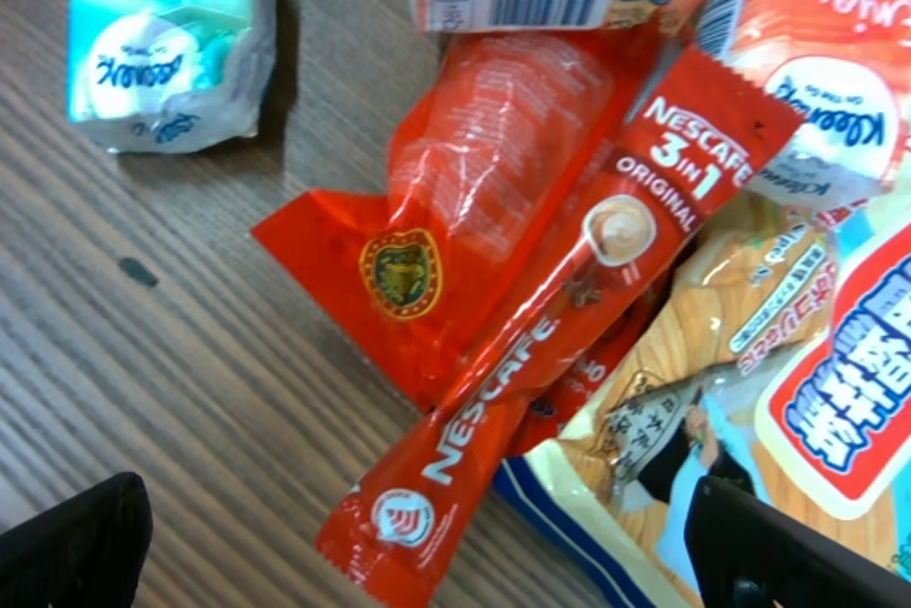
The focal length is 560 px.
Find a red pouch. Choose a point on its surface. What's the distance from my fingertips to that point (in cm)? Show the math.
Where the fingertips would meet: at (417, 501), depth ≈ 9.5 cm
Red pouch: at (407, 260), depth ≈ 15.1 cm
Ahead = object depth - fingertip depth = 15.1 - 9.5 = 5.6 cm
Right of the fingertips ≈ -0.3 cm
Down from the fingertips ≈ -4.4 cm
Distance = sqrt(ahead^2 + right^2 + down^2) = sqrt(5.6^2 + (-0.3)^2 + (-4.4)^2) = 7.1 cm
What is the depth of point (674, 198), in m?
0.13
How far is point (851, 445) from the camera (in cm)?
16.3
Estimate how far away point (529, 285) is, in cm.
13.5
